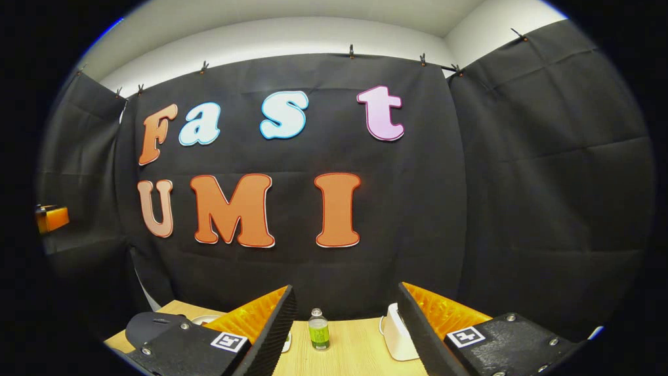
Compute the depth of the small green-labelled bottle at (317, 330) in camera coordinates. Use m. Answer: Approximately 0.467 m.
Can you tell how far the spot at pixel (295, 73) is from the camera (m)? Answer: Approximately 0.768 m.
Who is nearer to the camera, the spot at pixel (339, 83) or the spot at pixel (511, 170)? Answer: The spot at pixel (511, 170).
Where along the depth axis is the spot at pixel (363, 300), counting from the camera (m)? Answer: Approximately 0.733 m.
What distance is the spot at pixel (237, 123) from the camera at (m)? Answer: Approximately 0.740 m.
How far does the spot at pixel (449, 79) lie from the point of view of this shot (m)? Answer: Approximately 0.827 m.
